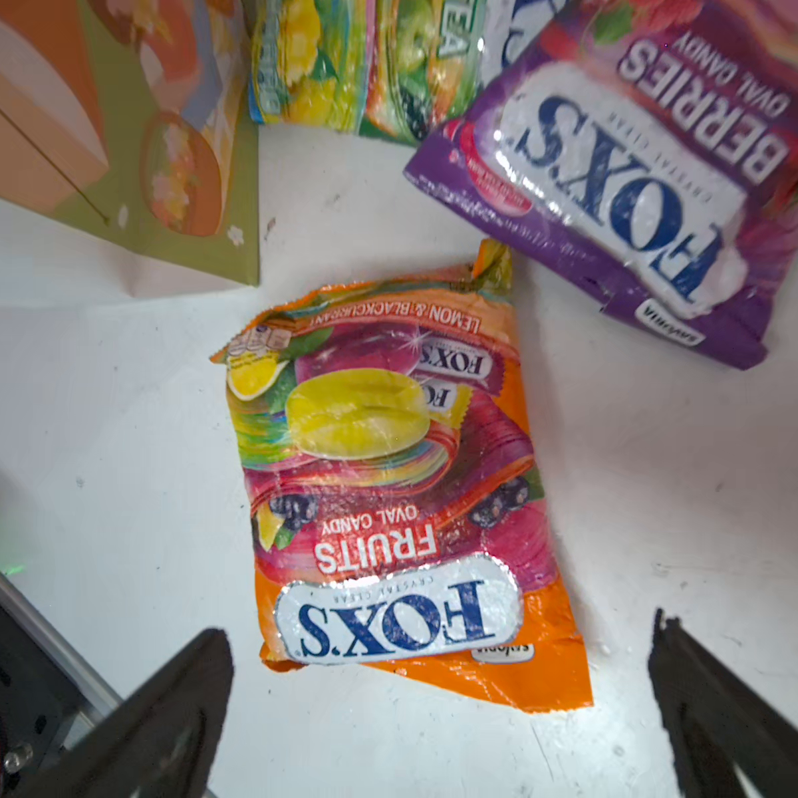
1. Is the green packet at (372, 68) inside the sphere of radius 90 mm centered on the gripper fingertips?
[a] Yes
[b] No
[b]
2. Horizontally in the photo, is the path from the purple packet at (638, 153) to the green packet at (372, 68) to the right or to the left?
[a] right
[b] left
[b]
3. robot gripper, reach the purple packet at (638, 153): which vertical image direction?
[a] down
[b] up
[b]
